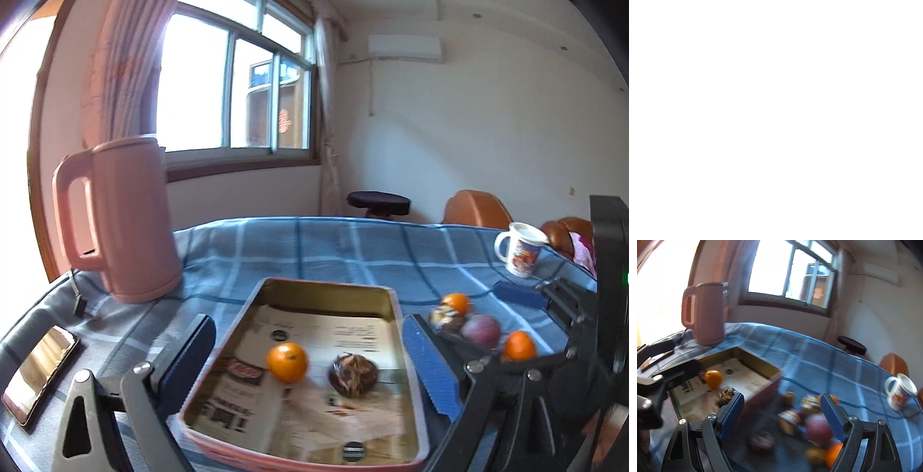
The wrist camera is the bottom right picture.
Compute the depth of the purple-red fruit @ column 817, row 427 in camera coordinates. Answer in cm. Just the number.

12.1

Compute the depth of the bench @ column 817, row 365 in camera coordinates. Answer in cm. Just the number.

32.3

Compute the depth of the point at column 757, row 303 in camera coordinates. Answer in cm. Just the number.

112.5

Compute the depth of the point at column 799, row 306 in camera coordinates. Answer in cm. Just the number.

149.5

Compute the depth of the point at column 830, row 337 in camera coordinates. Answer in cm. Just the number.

218.2

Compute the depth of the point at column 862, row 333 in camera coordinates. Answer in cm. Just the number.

183.2

